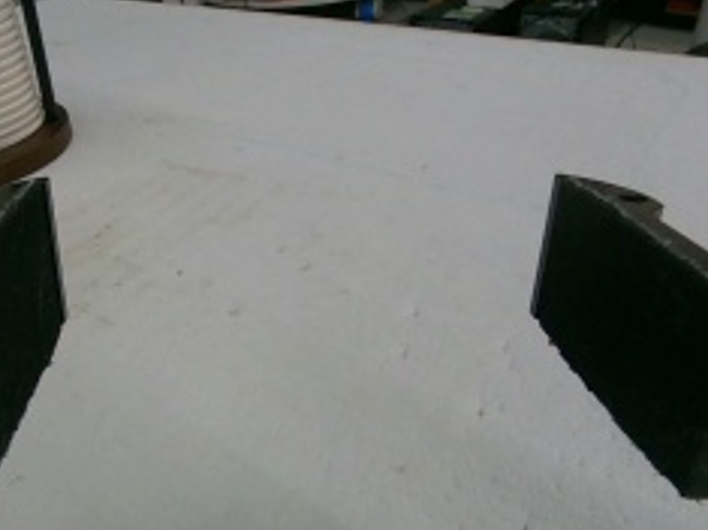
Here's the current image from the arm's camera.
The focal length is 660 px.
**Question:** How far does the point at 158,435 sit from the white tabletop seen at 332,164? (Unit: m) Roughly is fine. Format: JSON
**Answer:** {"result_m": 0.16}

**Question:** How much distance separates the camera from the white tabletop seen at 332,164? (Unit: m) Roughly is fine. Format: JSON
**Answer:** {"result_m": 0.29}

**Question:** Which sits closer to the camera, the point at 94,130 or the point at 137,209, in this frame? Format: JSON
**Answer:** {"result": "point at 137,209"}

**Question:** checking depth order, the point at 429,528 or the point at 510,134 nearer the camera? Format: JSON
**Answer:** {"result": "point at 429,528"}

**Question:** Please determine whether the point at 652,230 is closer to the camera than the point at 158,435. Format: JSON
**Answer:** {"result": true}

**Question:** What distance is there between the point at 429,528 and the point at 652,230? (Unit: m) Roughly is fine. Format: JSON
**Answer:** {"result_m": 0.09}

